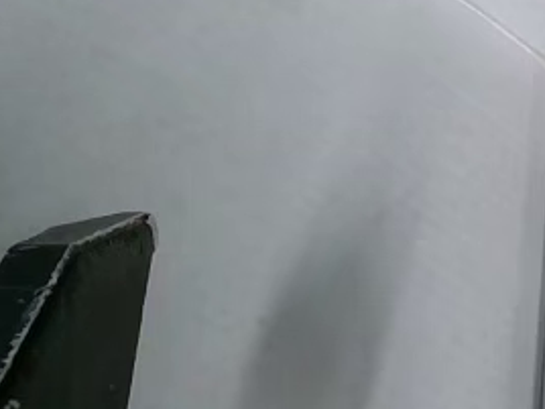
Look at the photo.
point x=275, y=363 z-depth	14 centimetres
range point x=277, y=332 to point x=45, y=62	6 centimetres
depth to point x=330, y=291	15 centimetres
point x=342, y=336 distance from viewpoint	15 centimetres
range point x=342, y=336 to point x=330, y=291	1 centimetre
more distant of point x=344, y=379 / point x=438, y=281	point x=438, y=281
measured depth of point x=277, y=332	14 centimetres
